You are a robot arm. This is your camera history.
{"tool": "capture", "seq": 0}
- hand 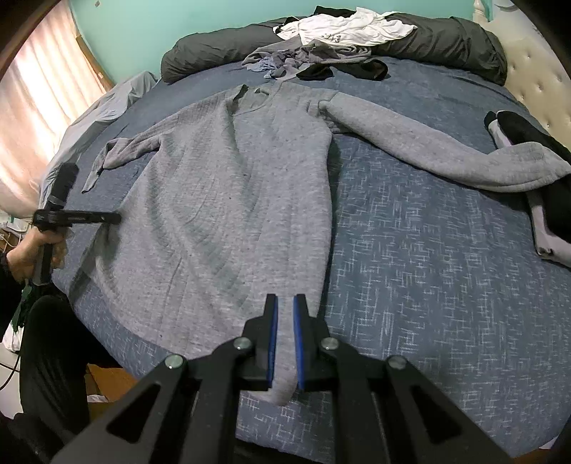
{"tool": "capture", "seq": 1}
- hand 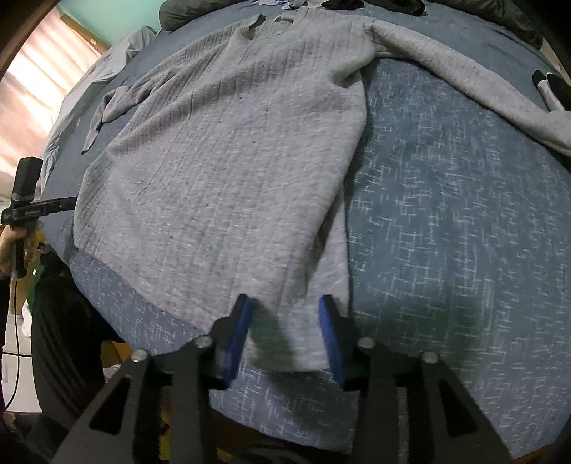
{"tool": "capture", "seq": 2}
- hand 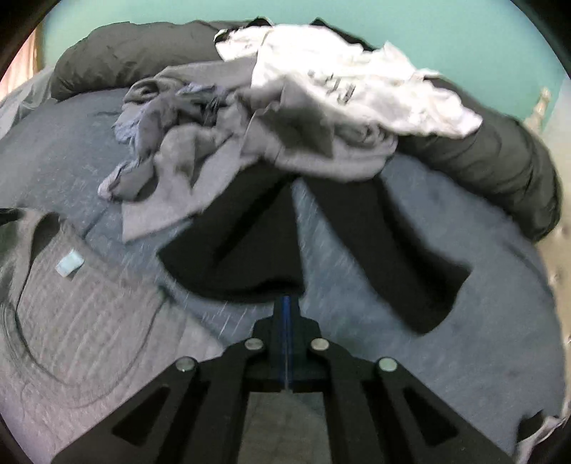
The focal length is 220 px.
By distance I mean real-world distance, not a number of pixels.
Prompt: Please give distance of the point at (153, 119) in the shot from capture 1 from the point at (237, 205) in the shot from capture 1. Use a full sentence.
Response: The 3D distance between the point at (153, 119) in the shot from capture 1 and the point at (237, 205) in the shot from capture 1 comes to 250 millimetres.

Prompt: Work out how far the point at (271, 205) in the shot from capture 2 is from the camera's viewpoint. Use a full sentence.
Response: The depth at the point at (271, 205) in the shot from capture 2 is 194 millimetres.

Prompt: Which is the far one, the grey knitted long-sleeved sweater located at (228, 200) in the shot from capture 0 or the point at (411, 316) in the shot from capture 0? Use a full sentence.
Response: Seen from the camera, of the grey knitted long-sleeved sweater located at (228, 200) in the shot from capture 0 and the point at (411, 316) in the shot from capture 0 the further one is the grey knitted long-sleeved sweater located at (228, 200) in the shot from capture 0.

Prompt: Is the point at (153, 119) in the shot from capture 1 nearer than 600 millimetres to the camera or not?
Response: Yes.

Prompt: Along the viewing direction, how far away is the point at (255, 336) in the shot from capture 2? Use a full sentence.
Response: Looking through the camera, the point at (255, 336) in the shot from capture 2 is about 89 millimetres away.

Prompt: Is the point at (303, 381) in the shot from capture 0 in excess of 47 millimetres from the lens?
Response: Yes.

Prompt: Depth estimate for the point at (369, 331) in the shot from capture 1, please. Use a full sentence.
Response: From the lens, the point at (369, 331) in the shot from capture 1 is about 130 millimetres away.

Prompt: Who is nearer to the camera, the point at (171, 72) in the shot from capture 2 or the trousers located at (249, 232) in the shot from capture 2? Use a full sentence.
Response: Of the point at (171, 72) in the shot from capture 2 and the trousers located at (249, 232) in the shot from capture 2, the lower depth value goes to the trousers located at (249, 232) in the shot from capture 2.

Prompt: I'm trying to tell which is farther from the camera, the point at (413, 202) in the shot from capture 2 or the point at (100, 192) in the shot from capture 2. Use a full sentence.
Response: For the point at (413, 202) in the shot from capture 2 versus the point at (100, 192) in the shot from capture 2, the deeper object is the point at (413, 202) in the shot from capture 2.

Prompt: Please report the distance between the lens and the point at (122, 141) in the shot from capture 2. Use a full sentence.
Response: The camera is separated from the point at (122, 141) in the shot from capture 2 by 225 millimetres.

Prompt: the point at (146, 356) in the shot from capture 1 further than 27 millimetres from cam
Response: Yes.

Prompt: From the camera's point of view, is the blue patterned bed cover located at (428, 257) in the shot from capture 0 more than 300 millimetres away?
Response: No.

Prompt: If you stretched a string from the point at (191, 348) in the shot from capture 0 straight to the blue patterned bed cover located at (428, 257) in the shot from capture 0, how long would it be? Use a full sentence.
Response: The segment joining the point at (191, 348) in the shot from capture 0 and the blue patterned bed cover located at (428, 257) in the shot from capture 0 has a length of 276 millimetres.

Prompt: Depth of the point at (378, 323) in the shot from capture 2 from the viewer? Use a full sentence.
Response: From the lens, the point at (378, 323) in the shot from capture 2 is about 162 millimetres away.

